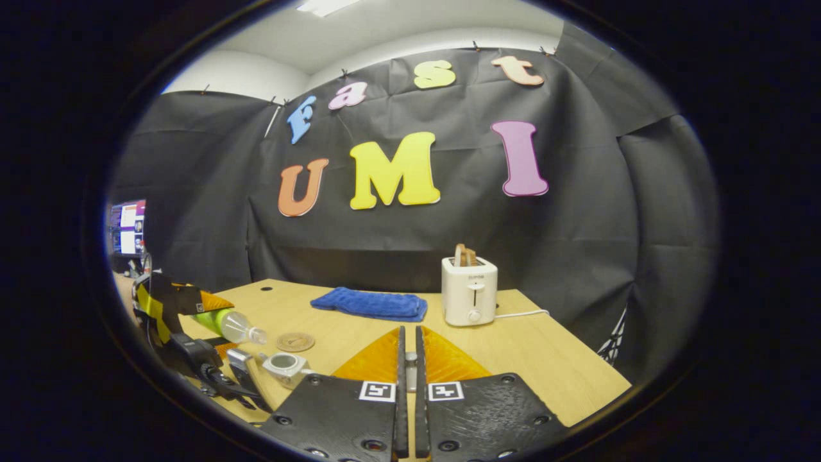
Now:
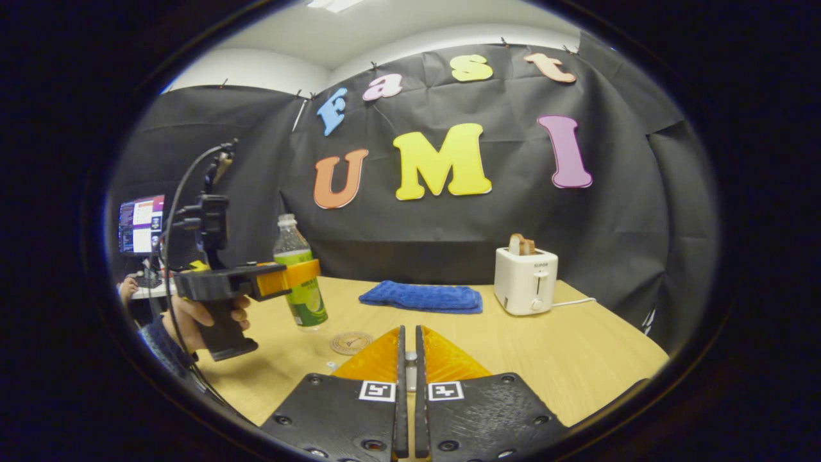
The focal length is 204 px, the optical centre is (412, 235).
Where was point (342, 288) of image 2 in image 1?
[299, 293]
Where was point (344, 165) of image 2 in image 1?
[306, 174]
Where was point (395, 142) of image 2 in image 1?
[351, 152]
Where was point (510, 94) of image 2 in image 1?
[470, 100]
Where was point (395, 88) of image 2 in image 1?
[359, 96]
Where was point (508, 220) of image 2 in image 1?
[456, 230]
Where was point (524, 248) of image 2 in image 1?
[466, 258]
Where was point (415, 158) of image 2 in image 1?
[369, 167]
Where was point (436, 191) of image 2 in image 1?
[387, 201]
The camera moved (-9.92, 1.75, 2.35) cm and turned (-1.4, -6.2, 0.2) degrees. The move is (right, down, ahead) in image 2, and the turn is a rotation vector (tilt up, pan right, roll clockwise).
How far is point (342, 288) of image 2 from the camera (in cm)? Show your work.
In image 1: (299, 293)
Lens distortion: too large to triangulate
Depth ≈ 70.8 cm
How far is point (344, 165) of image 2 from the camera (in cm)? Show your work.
In image 1: (306, 174)
Lens distortion: too large to triangulate
Depth ≈ 86.2 cm
